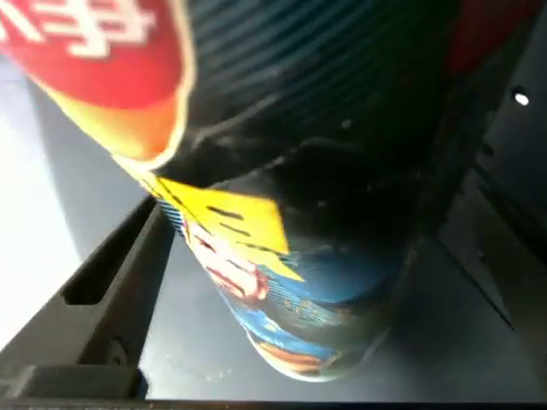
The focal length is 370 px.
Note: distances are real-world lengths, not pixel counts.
point (155, 359) to point (377, 369) dist: 10.1 cm
deeper of point (399, 370) and point (38, 104): Point (38, 104)
more remote of point (457, 369) and point (83, 232): Point (83, 232)
viewer distance to point (155, 359): 17.6 cm
point (399, 370) distance from point (457, 369): 2.6 cm
spatial distance point (38, 104) to point (83, 232): 11.4 cm
point (480, 302) camera distance: 16.2 cm
